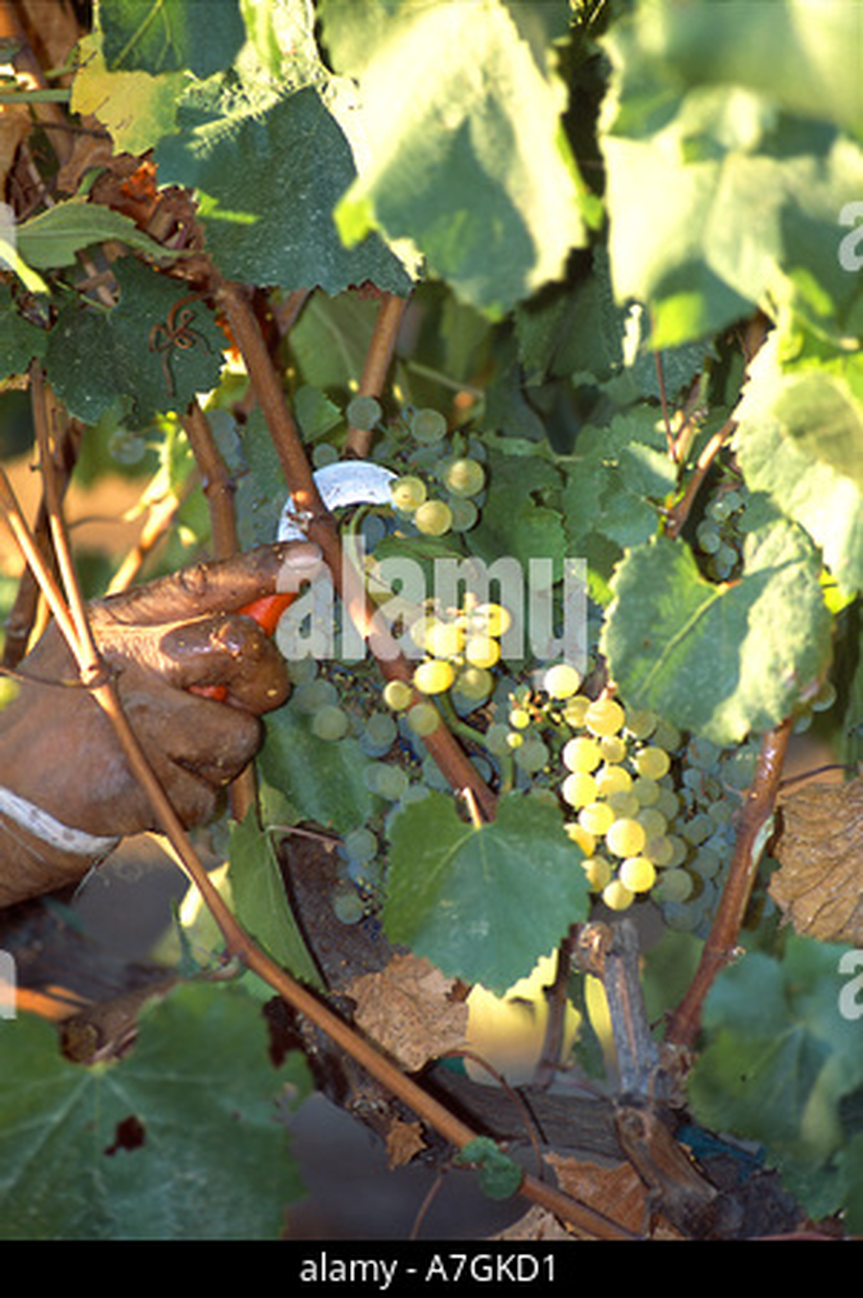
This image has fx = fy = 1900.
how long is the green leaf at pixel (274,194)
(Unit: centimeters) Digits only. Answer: 11.3
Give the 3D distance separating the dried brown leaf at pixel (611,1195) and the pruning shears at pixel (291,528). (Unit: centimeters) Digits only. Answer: 32.9
